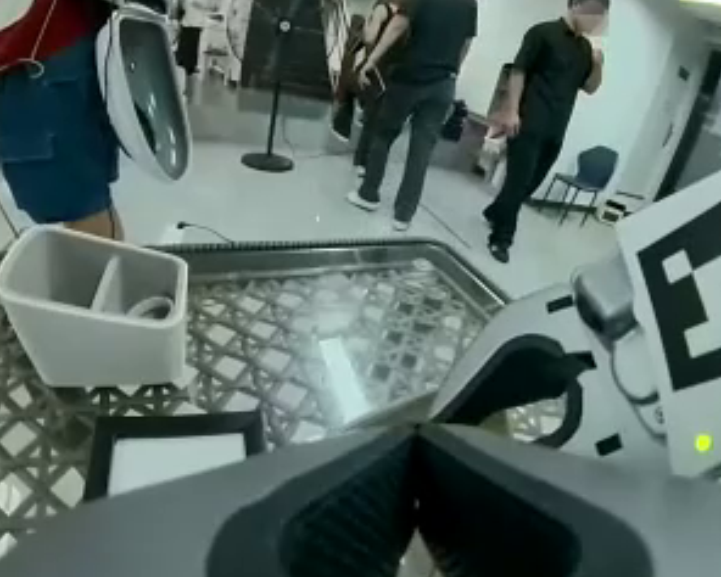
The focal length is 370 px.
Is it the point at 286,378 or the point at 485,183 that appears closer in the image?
the point at 286,378

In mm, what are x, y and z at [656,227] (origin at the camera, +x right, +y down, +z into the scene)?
(101, -19, 101)

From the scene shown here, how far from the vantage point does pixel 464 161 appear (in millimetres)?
3771

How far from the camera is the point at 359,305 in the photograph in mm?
417

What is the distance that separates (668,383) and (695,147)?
549.2 cm

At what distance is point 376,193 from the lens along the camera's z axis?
234.5 centimetres

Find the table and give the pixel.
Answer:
[15, 444]

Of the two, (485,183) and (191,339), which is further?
(485,183)

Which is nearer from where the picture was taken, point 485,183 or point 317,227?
point 317,227

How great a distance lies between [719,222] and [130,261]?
1.187 ft

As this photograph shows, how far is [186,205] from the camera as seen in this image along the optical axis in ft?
6.293

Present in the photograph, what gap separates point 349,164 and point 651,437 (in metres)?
3.257

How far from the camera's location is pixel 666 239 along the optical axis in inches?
3.82

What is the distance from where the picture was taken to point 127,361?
0.800 ft

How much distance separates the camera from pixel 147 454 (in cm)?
21.2

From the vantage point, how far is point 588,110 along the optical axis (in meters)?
2.800

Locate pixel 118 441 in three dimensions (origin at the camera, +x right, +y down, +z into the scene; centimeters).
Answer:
(-15.5, 10.0, 21.1)

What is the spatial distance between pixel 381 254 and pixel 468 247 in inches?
73.51
